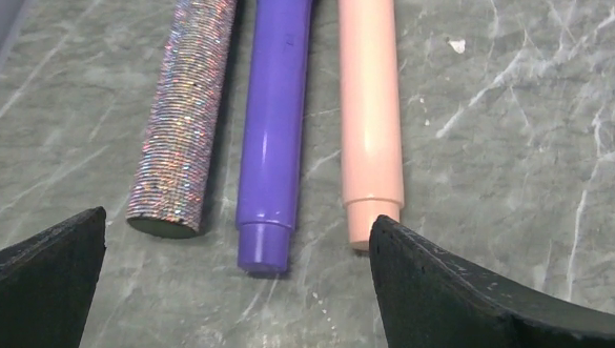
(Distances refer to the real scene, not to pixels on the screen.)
The point at <220, 87> and the point at <48, 203>: distance? No need to be exact.
Answer: about 129 mm
The point at <549, 9> and the point at <20, 204>: distance? No need to be exact.
Answer: about 360 mm
The point at <207, 65> and the point at <401, 238>: distance? No need to be exact.
Answer: about 182 mm
Checking: how far is the point at <549, 9> from my camera right now? No need to be exact.
Answer: about 308 mm
Can you tell me which is farther away, the point at <318, 183> or the point at <401, 238>?
Answer: the point at <318, 183>
How far is the point at <48, 203> from me, looking through this camera? No need to be exact.
Answer: about 266 mm
